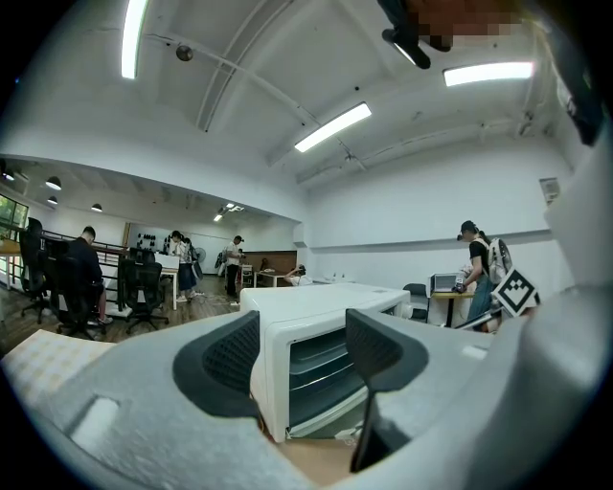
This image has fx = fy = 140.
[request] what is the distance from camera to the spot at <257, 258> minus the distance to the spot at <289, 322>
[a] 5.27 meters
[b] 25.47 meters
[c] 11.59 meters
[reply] [a]
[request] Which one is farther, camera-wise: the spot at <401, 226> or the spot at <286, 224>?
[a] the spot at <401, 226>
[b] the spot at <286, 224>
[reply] [b]
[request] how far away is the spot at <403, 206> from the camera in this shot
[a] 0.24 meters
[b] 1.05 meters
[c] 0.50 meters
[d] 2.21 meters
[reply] [d]
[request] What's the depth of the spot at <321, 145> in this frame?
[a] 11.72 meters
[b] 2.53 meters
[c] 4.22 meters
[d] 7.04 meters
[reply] [b]
